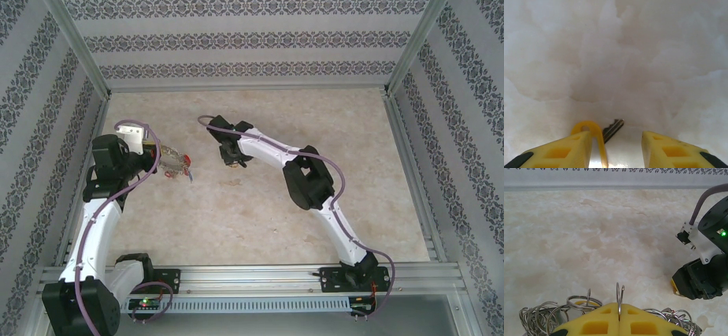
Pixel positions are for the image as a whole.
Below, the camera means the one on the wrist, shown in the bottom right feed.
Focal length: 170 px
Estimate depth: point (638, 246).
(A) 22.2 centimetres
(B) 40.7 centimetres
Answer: (B)
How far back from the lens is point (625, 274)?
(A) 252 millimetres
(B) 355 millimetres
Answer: (B)
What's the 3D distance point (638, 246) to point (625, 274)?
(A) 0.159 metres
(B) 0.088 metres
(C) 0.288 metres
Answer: (B)
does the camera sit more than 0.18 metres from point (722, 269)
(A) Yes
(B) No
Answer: (A)
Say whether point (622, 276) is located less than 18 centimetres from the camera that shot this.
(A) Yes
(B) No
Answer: (B)
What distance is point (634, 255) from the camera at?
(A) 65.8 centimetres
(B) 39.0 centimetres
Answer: (B)
